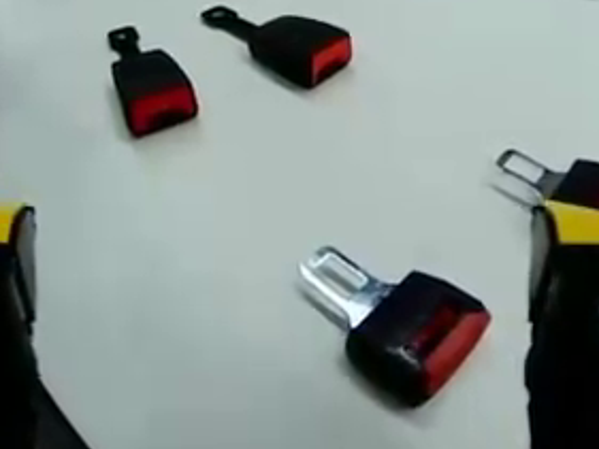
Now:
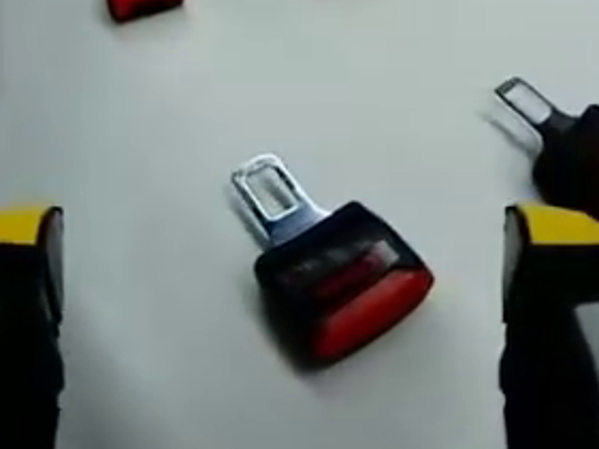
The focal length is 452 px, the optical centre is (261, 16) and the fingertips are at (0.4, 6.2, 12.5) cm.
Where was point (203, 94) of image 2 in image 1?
[242, 200]
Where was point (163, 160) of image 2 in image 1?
[223, 265]
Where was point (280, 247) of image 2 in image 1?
[366, 318]
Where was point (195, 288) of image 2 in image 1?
[288, 370]
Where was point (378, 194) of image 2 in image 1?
[424, 261]
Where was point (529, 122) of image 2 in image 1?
[528, 183]
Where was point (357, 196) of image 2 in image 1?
[415, 267]
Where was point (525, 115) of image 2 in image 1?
[523, 178]
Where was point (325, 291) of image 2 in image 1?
[415, 343]
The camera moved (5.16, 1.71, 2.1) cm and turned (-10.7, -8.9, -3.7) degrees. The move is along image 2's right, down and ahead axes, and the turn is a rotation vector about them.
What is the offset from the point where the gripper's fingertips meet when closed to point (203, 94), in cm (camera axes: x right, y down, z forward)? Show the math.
In image 1: (242, 200)
Lens distortion: small
Corrected for the turn = (242, 200) rotated by (10.7, 8.9, 3.7) degrees = (303, 109)
Parallax in x = 303 - 203 = 100 px
Pixels from centre = 303 - 261 = 42 px
Depth = (focal length * move right - pixels from centre * move ahead) / parallax = (452 * 5.16 - 42 * 2.1) / 100 = (2332.32 - 88.2) / 100 = 2244.12 / 100 = 22.4 cm
Right of the camera = (x - centre x) * depth / focal length = (203 - 261) * 22.4 / 452 = -2.9 cm
Down from the camera = (y - centre y) * depth / focal length = (94 - 16) * 22.4 / 452 = 3.9 cm
From the fingertips = (right, down, depth) - fingertips = (-2.9, 3.9, 22.4) - (0.4, 6.2, 12.5) = (-3.3, -2.3, 9.9) cm
Between the fingers? no
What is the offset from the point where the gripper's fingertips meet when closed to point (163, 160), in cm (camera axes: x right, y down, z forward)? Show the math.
In image 1: (223, 265)
Lens distortion: large, but it has little effect on this depth
Corrected for the turn = (223, 265) rotated by (10.7, 8.9, 3.7) degrees = (282, 163)
Parallax in x = 282 - 163 = 119 px
Pixels from centre = 282 - 261 = 21 px
Depth = (focal length * move right - pixels from centre * move ahead) / parallax = (452 * 5.16 - 21 * 2.1) / 119 = (2332.32 - 44.1) / 119 = 2288.22 / 119 = 19.2 cm
Right of the camera ~ -4.4 cm
Down from the camera ~ 6.5 cm
From the fingertips = (right, down, depth) - fingertips = (-4.4, 6.5, 19.2) - (0.4, 6.2, 12.5) = (-4.8, 0.3, 6.7) cm
Between the fingers? no
